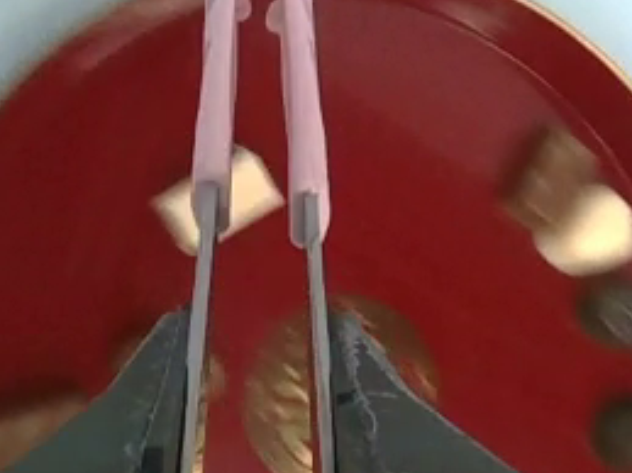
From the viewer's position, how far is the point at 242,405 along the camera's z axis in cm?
32.1

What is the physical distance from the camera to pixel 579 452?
359mm

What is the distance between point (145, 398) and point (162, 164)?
21.2 cm

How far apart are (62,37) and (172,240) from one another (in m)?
0.07

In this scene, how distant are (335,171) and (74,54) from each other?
98 mm

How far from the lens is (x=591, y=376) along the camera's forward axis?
0.36m

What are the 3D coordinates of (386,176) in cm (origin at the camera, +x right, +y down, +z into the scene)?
(2.5, -2.1, 33.9)

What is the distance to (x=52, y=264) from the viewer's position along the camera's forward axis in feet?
0.99

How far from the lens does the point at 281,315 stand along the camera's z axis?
326 millimetres

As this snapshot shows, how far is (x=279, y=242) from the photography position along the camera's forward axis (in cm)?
32.6

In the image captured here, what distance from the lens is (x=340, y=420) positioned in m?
0.10

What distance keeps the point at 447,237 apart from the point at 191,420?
0.22 m

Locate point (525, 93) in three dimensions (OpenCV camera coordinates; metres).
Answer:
(0.077, -0.053, 0.355)

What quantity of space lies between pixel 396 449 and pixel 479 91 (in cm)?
27.3

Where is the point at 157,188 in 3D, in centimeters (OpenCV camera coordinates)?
(-5.2, -1.6, 31.2)

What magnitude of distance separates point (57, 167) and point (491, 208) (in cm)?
15.5

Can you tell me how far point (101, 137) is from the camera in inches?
12.04

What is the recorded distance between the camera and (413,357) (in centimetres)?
34.0
